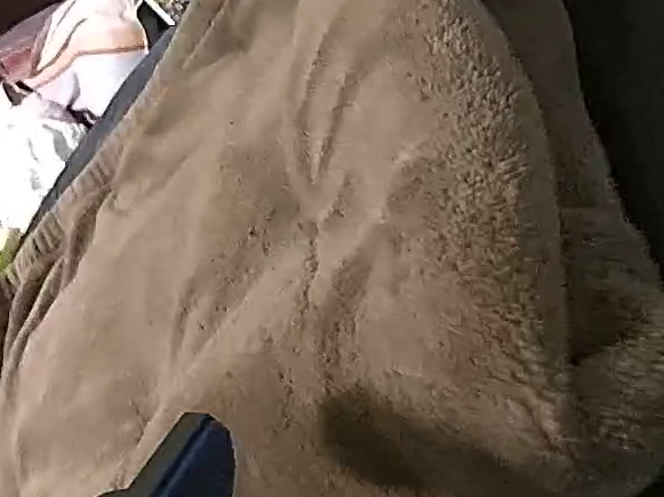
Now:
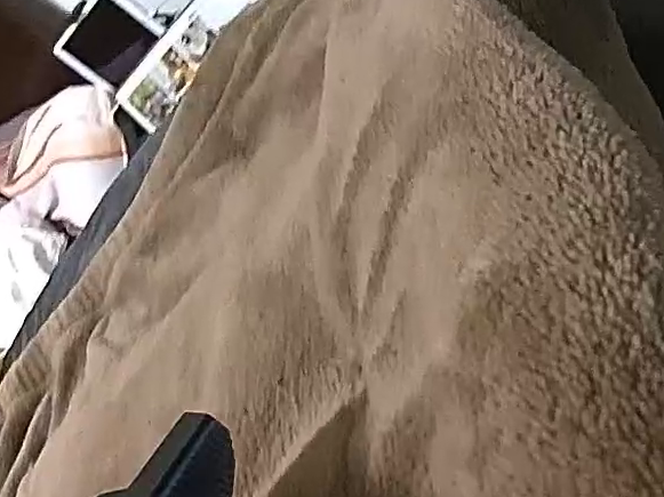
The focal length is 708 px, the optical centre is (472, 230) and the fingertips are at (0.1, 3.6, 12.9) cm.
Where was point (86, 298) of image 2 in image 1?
[98, 173]
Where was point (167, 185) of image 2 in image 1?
[175, 75]
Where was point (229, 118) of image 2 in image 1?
[230, 17]
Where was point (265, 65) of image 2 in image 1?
out of view
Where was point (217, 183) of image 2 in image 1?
[214, 74]
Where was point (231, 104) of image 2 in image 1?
[233, 5]
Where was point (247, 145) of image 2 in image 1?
[244, 41]
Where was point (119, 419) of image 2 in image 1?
[119, 271]
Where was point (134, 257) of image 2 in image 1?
[142, 137]
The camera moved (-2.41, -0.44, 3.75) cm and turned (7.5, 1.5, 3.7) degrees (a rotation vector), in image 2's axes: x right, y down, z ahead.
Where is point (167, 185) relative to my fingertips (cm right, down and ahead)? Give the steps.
Same point in image 1: (175, 75)
Lens distortion: too large to triangulate
Depth: about 28.3 cm
Right of the camera: about -13.1 cm
Down from the camera: about -1.9 cm
Offset = (right, down, depth) - fingertips = (-13.1, -1.9, 28.3) - (0.1, 3.6, 12.9) = (-13.2, -5.5, 15.4) cm
Between the fingers? no
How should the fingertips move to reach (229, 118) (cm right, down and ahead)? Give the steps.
Same point in image 1: (230, 17)
Lens distortion: too large to triangulate
Depth: about 26.8 cm
Right of the camera: about -9.7 cm
Down from the camera: about -4.5 cm
Offset = (right, down, depth) - fingertips = (-9.7, -4.5, 26.8) - (0.1, 3.6, 12.9) = (-9.8, -8.1, 13.9) cm
Between the fingers? no
